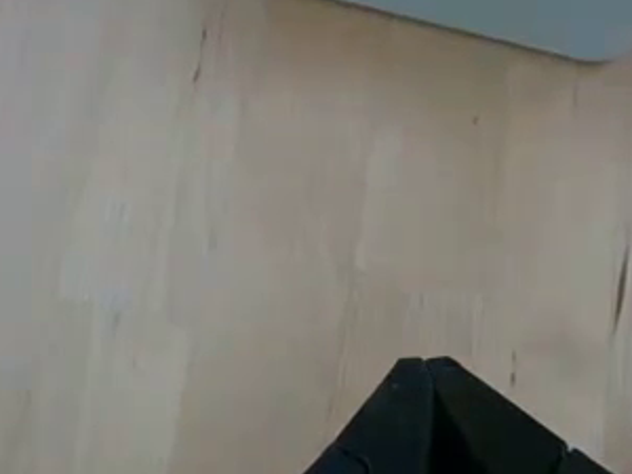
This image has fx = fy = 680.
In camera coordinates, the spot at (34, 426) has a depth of 20.6 cm.
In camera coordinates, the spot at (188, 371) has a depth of 21.5 cm.
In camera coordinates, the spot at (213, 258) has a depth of 22.6 cm.
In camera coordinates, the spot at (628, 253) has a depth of 24.3 cm.
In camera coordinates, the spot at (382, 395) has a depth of 8.8 cm.
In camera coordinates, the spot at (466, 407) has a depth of 8.4 cm.
